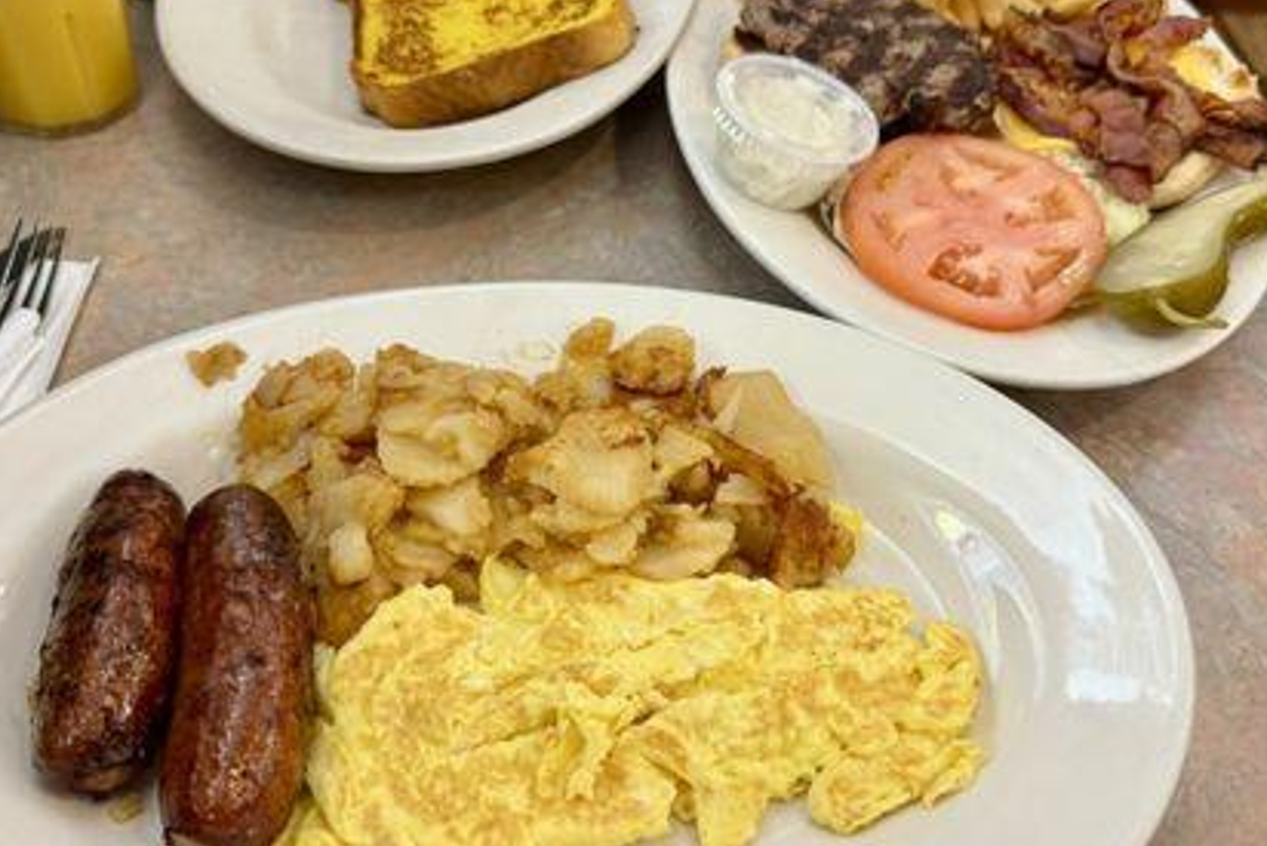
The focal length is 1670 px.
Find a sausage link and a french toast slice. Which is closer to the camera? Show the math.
Sausage link: at (238, 684), depth ≈ 41.1 cm
French toast slice: at (481, 32), depth ≈ 62.4 cm
Comparison: 41.1 < 62.4
Closer: sausage link
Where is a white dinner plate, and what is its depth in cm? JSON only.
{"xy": [844, 281], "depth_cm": 54.0}
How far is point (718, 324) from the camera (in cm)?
51.2
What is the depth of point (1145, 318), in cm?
52.8
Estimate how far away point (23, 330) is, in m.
0.52
